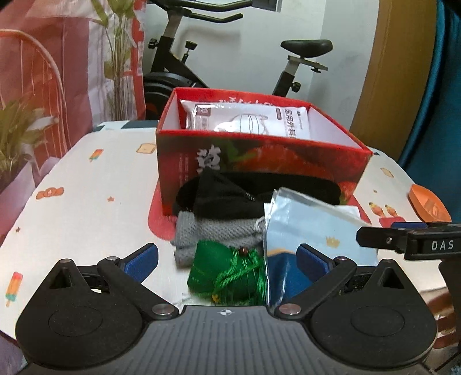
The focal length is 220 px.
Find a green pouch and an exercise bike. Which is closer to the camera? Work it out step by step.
Green pouch: pixel (225, 271), depth ≈ 18.7 cm
Exercise bike: pixel (169, 61), depth ≈ 81.3 cm
Depths: 18.7 < 81.3
Closer: green pouch
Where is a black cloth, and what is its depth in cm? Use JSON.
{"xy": [225, 196], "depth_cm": 23.5}
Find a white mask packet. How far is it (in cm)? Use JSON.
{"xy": [251, 121], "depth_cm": 39.4}
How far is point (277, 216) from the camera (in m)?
0.252
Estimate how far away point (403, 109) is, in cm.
62.7
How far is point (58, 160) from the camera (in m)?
0.366
